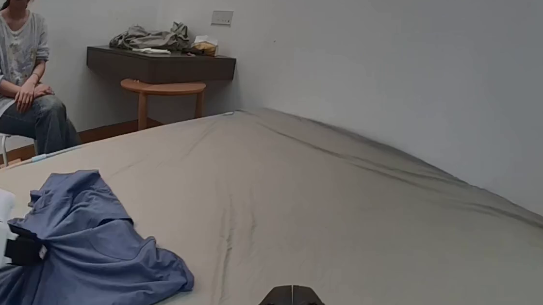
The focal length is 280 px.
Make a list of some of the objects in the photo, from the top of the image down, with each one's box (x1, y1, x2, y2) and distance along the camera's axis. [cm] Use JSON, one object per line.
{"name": "white wall socket", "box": [211, 10, 233, 26], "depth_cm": 156.9}
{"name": "dark wooden desk", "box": [86, 46, 236, 84], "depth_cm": 130.0}
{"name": "wooden stool", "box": [120, 79, 206, 130], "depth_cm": 108.6}

